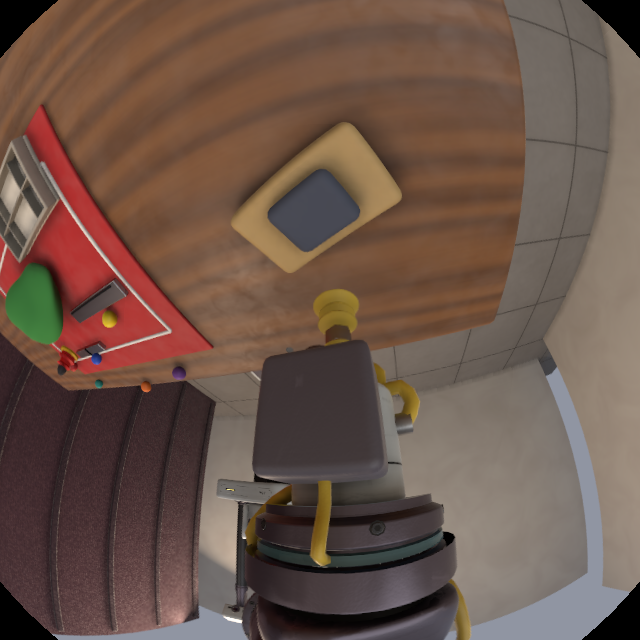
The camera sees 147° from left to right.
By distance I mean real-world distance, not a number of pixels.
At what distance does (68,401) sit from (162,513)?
44.23 inches

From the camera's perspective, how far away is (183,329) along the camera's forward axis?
0.319 m

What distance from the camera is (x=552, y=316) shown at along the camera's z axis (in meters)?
1.499

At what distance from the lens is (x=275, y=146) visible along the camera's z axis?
0.162 meters

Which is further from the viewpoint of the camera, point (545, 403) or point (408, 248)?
point (545, 403)

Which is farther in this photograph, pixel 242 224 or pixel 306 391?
pixel 242 224

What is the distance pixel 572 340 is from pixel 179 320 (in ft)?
8.109

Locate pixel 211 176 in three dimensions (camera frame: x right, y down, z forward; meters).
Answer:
(-0.094, -0.124, 0.176)

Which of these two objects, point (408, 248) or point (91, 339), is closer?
point (408, 248)

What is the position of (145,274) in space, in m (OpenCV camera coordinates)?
(-0.209, -0.054, 0.244)

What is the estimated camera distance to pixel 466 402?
2.072 m

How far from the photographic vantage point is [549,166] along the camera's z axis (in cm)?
67.3

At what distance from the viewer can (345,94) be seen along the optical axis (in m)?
0.130

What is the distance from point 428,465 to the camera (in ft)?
5.998

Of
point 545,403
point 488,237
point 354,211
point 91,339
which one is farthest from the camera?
point 545,403

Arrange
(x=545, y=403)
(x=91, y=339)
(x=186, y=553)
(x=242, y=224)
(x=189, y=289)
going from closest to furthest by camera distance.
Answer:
(x=242, y=224)
(x=189, y=289)
(x=91, y=339)
(x=186, y=553)
(x=545, y=403)

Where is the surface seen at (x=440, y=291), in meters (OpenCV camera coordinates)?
(0.148, -0.035, 0.281)

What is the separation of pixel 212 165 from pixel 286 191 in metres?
0.073

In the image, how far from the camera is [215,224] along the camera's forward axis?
212 millimetres

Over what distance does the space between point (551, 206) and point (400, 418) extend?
5.161 ft

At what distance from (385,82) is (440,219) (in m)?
0.138

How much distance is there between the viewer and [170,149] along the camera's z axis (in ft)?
0.495

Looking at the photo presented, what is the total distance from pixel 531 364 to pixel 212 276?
9.974ft
